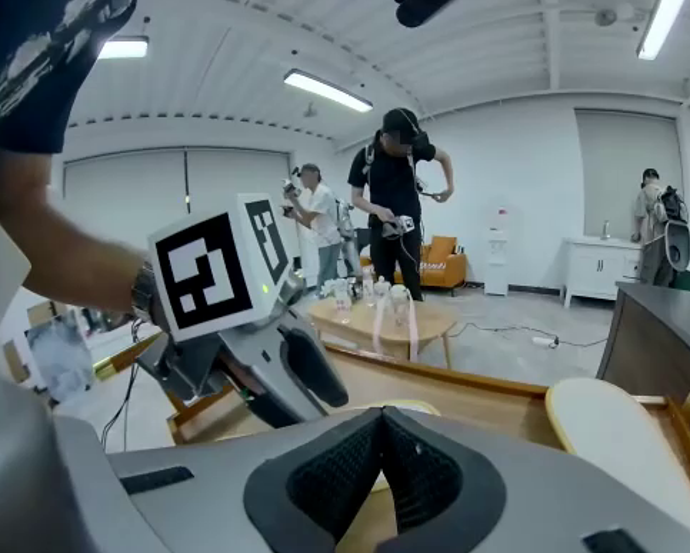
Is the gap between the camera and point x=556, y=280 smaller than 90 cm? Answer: No
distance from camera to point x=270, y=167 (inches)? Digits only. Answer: 141.9
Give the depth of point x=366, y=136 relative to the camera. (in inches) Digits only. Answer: 141.3
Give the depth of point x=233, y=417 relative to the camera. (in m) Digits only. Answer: 0.265
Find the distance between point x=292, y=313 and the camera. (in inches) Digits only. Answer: 7.9
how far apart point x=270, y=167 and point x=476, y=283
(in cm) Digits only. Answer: 384.6
